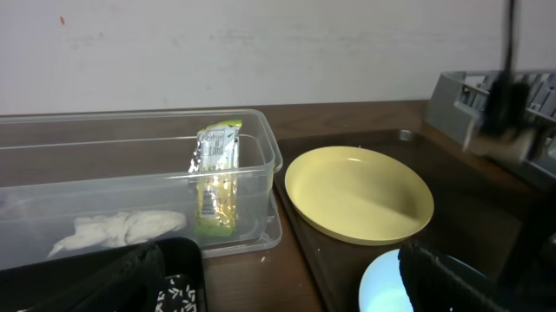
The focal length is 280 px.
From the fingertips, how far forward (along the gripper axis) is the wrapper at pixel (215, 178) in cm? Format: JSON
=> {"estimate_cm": 13.8}
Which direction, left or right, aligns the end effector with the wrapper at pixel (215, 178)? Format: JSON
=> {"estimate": "left"}
